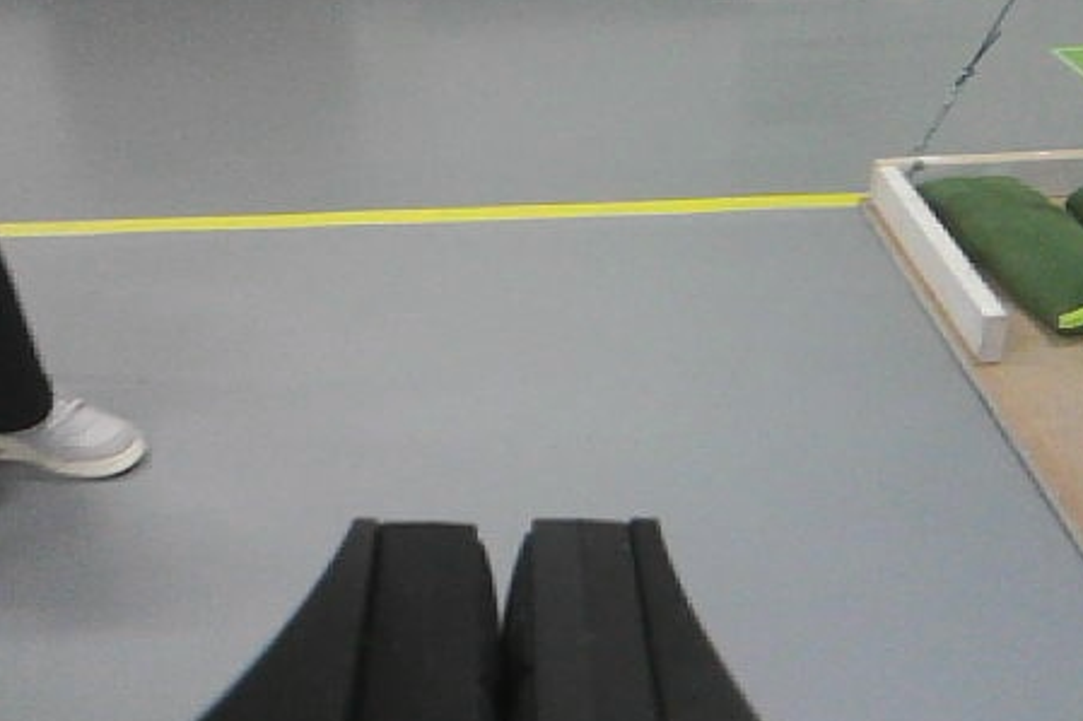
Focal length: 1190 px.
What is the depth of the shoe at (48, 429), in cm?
156.3
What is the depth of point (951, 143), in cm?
242.2
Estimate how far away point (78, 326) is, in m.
1.91
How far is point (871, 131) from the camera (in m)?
2.45
